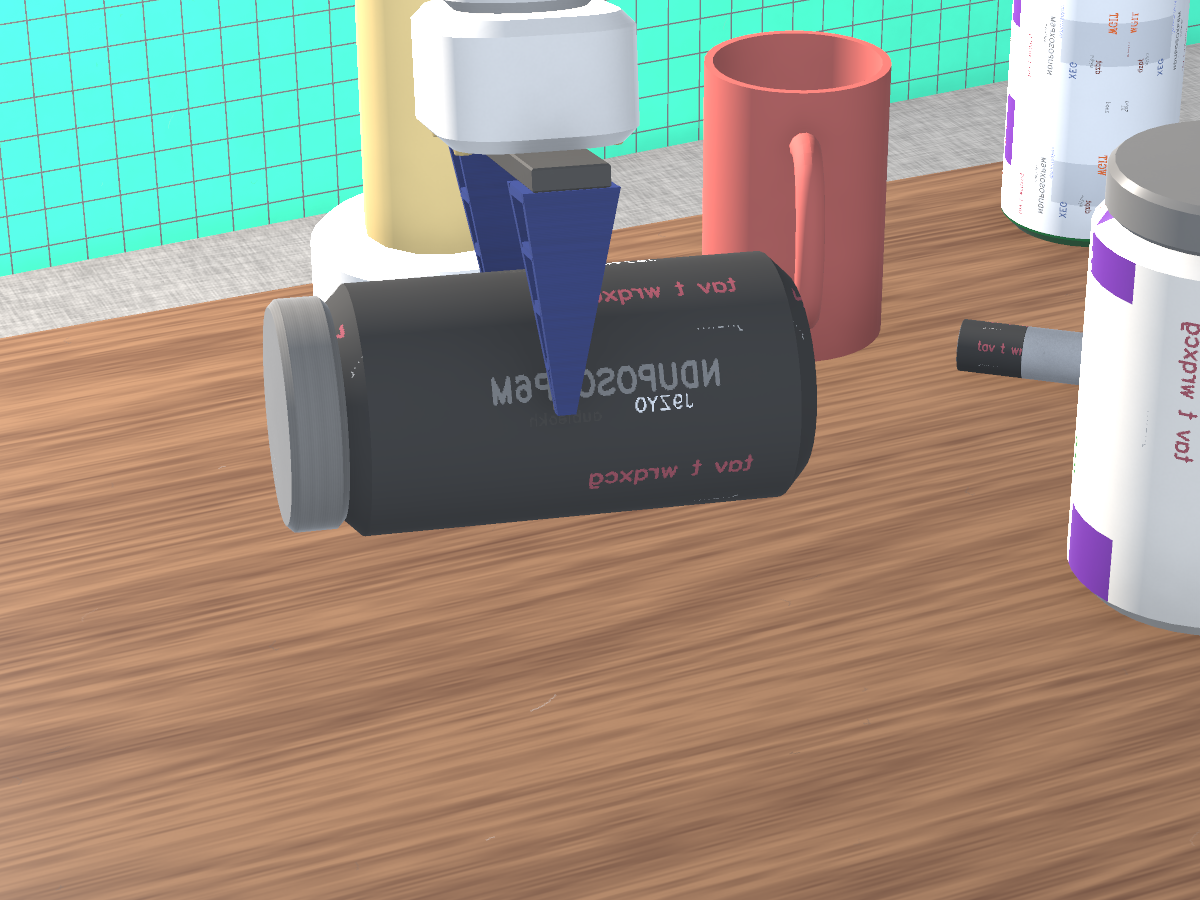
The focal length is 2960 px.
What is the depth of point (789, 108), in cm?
100.4
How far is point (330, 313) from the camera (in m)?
0.764
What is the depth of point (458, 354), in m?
0.754
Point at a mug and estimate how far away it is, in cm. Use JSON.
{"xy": [802, 170], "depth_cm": 98.7}
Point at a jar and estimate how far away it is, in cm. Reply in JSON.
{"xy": [484, 424], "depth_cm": 75.3}
